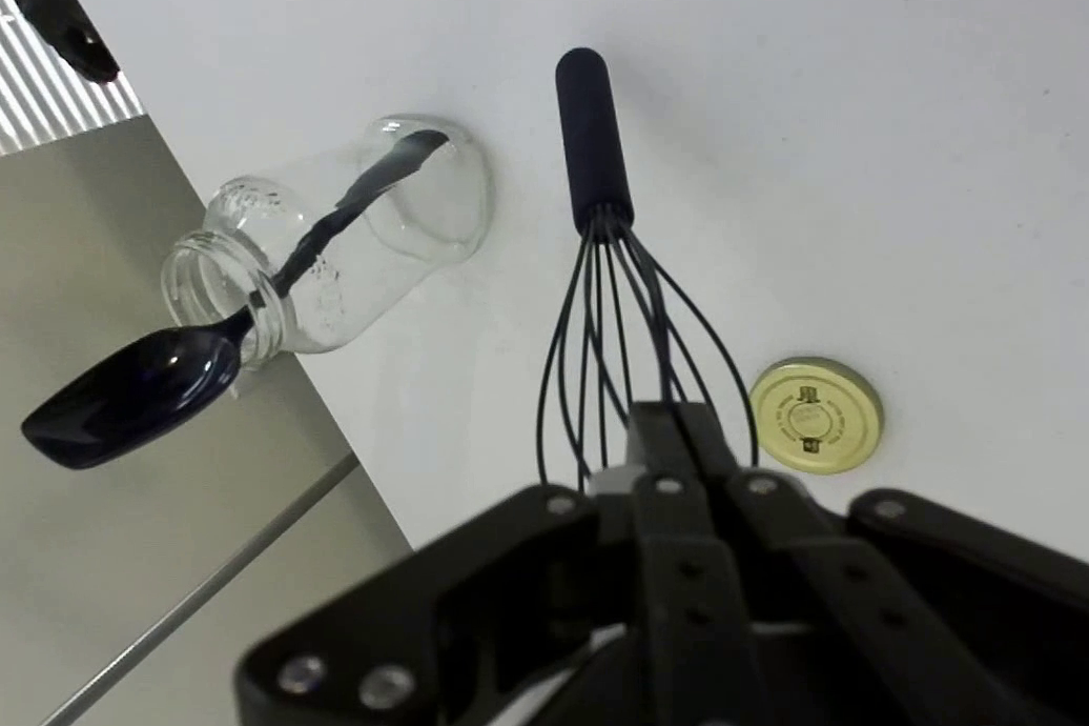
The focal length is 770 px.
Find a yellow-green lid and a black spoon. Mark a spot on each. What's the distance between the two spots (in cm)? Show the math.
Yellow-green lid: at (816, 401), depth ≈ 39.7 cm
Black spoon: at (171, 371), depth ≈ 30.1 cm
Difference in the image plane ≈ 28.7 cm
Depth difference = 39.7 - 30.1 = 9.6 cm
Total distance = sqrt(difference in the image plane^2 + depth difference^2) = sqrt(28.7^2 + 9.6^2) = 30.3 cm
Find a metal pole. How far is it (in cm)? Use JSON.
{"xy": [120, 666], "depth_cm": 60.0}
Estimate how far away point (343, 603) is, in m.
0.097
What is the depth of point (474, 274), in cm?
47.8
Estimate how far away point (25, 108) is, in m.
0.944
